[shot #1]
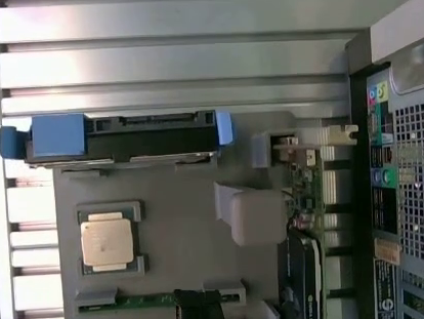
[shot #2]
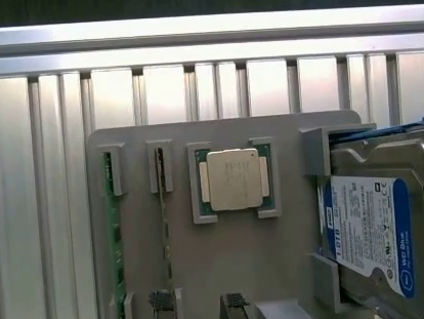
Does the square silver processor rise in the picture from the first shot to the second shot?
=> yes
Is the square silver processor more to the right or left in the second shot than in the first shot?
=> right
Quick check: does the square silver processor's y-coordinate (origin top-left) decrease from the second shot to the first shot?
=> no
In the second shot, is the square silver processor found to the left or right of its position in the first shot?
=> right
